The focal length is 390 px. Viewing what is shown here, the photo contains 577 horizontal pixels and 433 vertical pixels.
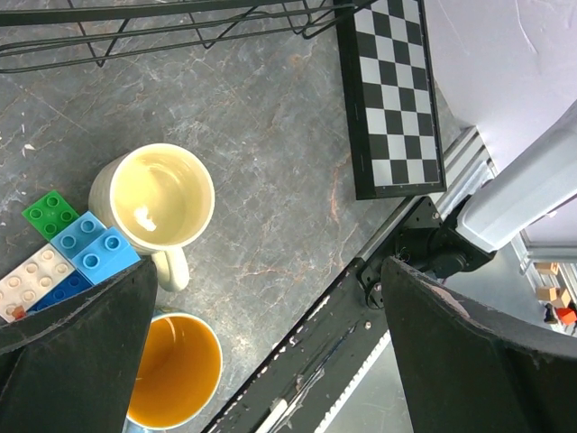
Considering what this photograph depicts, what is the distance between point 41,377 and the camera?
7.2 centimetres

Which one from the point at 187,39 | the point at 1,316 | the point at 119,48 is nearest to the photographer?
the point at 1,316

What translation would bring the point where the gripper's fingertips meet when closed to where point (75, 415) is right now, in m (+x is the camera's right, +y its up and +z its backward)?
(-0.039, -0.026, 0.064)

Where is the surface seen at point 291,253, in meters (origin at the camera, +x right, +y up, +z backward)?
(0.003, -0.046, -0.493)

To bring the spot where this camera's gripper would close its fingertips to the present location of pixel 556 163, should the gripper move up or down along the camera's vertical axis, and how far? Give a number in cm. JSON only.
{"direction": "up", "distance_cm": 6.5}

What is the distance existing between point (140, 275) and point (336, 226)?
16.78 inches

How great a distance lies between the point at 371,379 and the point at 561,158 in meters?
0.368

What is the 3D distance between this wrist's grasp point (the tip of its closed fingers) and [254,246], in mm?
317

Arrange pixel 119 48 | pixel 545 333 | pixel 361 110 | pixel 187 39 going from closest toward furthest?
pixel 545 333 < pixel 119 48 < pixel 187 39 < pixel 361 110

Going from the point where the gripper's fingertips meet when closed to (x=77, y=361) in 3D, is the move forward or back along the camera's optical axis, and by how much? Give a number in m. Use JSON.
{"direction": "back", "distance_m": 0.063}

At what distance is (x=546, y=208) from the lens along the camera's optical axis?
38.4 cm

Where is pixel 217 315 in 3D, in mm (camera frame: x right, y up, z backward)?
(-80, -110, -432)

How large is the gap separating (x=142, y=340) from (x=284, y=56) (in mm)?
455

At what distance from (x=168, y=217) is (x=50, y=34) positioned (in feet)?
0.669

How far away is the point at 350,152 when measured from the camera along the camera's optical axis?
0.560 meters

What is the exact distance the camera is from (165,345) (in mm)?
348

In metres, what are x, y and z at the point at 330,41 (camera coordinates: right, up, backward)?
(0.059, 0.247, -0.554)

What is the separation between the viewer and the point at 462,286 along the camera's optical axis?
2.242ft

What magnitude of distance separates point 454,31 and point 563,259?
487mm

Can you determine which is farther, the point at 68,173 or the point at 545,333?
the point at 68,173

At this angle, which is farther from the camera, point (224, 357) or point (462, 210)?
point (462, 210)

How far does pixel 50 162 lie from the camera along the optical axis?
1.146 ft

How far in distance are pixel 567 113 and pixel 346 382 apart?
39.4 centimetres

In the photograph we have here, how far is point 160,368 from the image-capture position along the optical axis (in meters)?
0.341

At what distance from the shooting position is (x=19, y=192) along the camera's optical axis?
0.334 meters

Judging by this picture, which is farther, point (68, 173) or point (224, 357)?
point (224, 357)

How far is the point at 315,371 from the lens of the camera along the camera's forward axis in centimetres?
49.7
